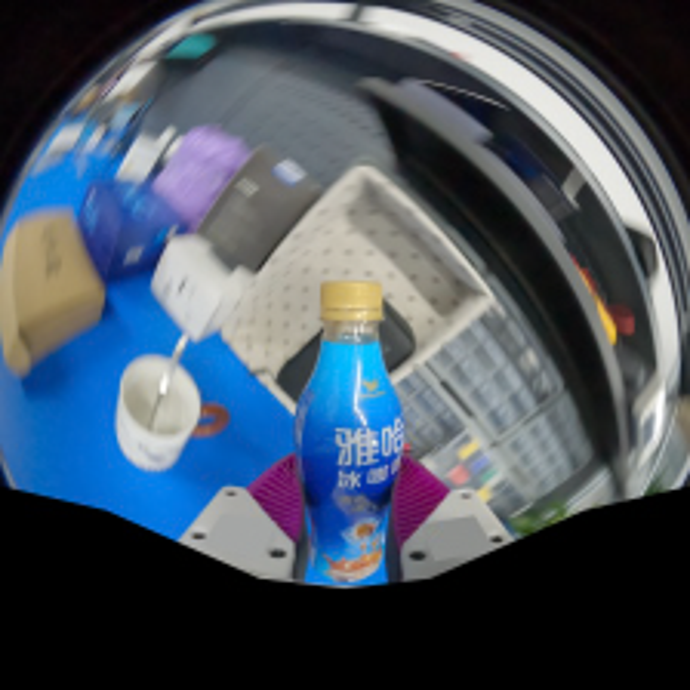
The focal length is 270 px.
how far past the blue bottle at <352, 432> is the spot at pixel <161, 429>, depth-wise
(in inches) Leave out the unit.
4.9
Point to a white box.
<192, 284>
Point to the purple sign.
purple sign not found
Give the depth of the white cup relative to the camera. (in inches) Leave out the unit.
8.0
